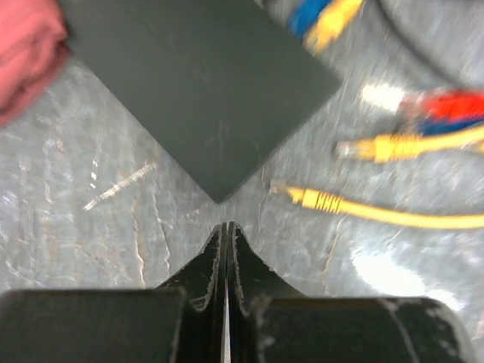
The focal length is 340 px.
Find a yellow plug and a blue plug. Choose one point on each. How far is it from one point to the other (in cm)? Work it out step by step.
Yellow plug: pixel (341, 11), depth ≈ 18.2 cm
Blue plug: pixel (305, 15), depth ≈ 18.8 cm
Offset across the image ≈ 1.8 cm
Depth offset = 18.8 − 18.2 = 0.6 cm
Distance = √(offset across the image² + depth offset²) = √(1.8² + 0.6²) = 1.9 cm
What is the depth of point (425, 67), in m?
0.192
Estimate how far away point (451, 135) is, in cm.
17.7
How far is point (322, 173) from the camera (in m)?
0.209
